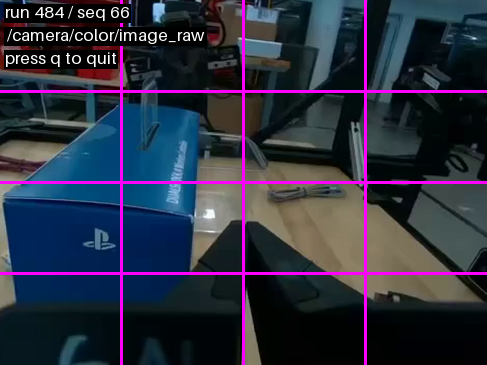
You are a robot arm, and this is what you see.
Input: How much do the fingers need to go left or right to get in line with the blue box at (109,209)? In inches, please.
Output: Left by 1.9 inches.
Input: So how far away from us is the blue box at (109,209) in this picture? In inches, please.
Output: Around 4.6 inches.
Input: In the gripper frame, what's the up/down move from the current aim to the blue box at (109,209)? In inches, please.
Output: Up by 0.3 inches.
